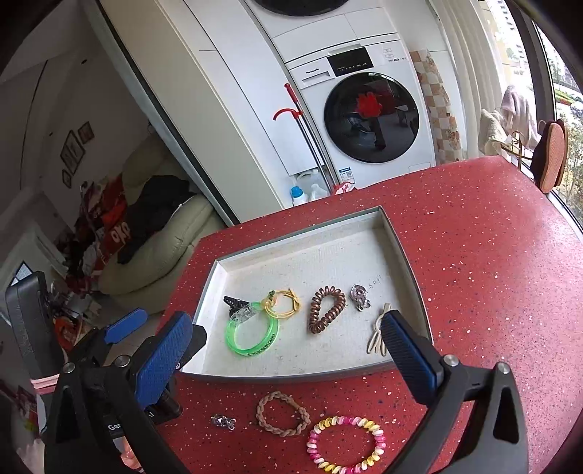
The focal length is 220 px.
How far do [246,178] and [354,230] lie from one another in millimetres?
779

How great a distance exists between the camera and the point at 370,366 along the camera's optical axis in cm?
15.9

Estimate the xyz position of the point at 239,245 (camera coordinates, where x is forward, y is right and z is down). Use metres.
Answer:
(0.466, -0.098, -0.008)

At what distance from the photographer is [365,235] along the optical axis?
0.314 meters

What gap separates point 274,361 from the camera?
23.8 cm

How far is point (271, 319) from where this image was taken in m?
0.264

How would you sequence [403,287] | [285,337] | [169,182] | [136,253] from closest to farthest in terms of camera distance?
[403,287]
[285,337]
[136,253]
[169,182]

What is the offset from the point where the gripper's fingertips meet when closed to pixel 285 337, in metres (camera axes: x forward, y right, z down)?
(0.125, -0.001, 0.069)

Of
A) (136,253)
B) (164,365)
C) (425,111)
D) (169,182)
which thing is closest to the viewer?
(164,365)

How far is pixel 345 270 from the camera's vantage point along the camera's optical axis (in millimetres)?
286

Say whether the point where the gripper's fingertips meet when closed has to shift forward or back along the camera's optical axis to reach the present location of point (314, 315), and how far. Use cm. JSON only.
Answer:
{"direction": "forward", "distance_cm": 11.8}

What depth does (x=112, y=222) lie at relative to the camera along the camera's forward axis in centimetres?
156.3

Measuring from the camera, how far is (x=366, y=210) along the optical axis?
30.1cm

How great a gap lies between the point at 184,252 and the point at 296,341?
0.840m

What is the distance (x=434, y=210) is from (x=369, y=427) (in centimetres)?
30.1

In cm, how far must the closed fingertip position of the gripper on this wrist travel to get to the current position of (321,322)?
11.2

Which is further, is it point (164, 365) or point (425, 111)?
point (425, 111)

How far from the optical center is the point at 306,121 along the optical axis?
2.815 feet

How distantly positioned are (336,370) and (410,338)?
114mm

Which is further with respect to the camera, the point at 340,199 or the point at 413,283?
the point at 340,199

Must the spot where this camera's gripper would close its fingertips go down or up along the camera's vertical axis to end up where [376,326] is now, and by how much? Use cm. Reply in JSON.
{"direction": "down", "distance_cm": 4.3}

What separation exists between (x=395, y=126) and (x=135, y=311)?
1.225 meters

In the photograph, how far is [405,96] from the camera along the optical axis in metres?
0.788

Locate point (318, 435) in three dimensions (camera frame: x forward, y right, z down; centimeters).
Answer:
(15.7, 3.1, 17.6)

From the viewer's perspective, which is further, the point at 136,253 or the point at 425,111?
the point at 136,253

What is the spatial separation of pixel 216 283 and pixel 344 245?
220 millimetres

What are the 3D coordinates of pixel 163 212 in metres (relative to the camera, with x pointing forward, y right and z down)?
(1.096, -0.674, -0.200)
